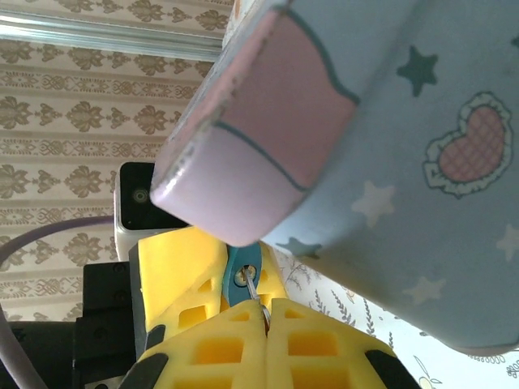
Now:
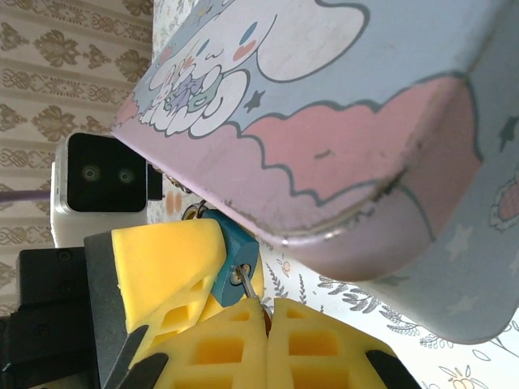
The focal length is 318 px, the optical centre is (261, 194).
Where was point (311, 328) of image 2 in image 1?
on the gripper
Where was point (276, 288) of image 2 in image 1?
[344, 316]
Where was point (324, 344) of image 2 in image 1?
on the gripper
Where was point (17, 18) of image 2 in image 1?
[122, 102]
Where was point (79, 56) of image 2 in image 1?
[166, 122]
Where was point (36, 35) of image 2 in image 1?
[135, 112]
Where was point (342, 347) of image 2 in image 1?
on the gripper
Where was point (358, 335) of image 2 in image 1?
on the gripper
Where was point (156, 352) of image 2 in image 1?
on the gripper
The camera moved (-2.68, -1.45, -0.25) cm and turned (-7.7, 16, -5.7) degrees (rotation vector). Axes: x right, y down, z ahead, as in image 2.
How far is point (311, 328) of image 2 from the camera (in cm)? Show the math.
Match in image 1: it moves with the camera, so can't triangulate
Depth ~ 7.2 cm
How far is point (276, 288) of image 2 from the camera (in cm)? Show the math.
Match in image 1: (344, 316)
Lens distortion: small
Without the rotation = (344, 316) rotated by (7.7, -16, 5.7) degrees = (242, 269)
Shift in x = 242 - 276 = -34 px
Pixels from centre = 242 - 261 = -19 px
Depth = (focal length * move right - pixels from centre * move ahead) / shift = (318 * (-2.68) - (-19) * (-0.25)) / (-34) = (-852.24 - 4.75) / (-34) = -856.99 / (-34) = 25.2 cm
